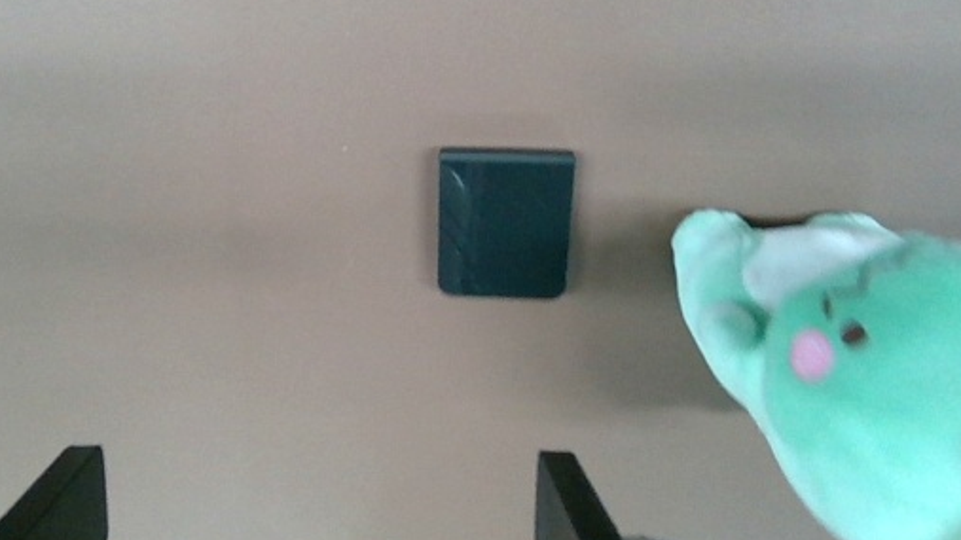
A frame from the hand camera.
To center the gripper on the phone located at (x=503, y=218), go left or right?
right
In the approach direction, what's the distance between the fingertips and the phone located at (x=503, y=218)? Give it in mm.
244
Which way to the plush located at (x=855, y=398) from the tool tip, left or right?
right
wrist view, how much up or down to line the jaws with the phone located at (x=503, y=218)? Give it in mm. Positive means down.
-22
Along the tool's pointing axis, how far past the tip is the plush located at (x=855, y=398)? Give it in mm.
77
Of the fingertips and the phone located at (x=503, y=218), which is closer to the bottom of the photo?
the fingertips
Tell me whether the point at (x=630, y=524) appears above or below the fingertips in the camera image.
below
